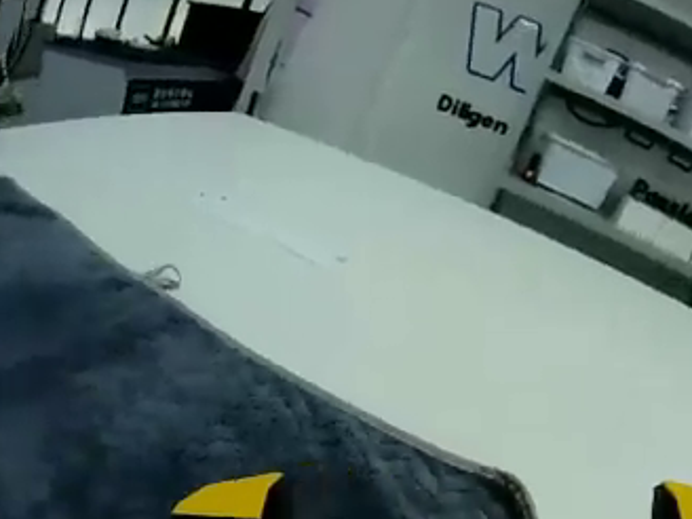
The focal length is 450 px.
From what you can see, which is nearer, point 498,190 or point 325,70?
point 498,190

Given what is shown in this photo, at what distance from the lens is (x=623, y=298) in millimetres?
709

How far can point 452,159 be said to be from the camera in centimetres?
265.3

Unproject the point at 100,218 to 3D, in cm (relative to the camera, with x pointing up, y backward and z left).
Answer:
(4.9, -45.4, 28.5)

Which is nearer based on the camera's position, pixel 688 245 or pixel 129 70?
pixel 688 245

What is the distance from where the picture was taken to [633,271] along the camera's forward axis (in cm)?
217.2

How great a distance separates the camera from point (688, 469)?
0.968 feet

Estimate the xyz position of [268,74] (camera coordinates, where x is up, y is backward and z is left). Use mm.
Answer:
(1149, -2647, 537)

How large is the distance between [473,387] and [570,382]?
127mm

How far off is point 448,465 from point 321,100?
2835 mm

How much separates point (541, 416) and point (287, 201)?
0.47 m

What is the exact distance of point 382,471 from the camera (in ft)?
0.82

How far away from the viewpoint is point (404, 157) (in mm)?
2783

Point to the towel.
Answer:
(79, 433)

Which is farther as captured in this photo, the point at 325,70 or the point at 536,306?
the point at 325,70

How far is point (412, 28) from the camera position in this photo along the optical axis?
8.268 ft

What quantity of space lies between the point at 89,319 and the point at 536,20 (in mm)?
2734

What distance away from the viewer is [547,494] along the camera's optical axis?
258 millimetres
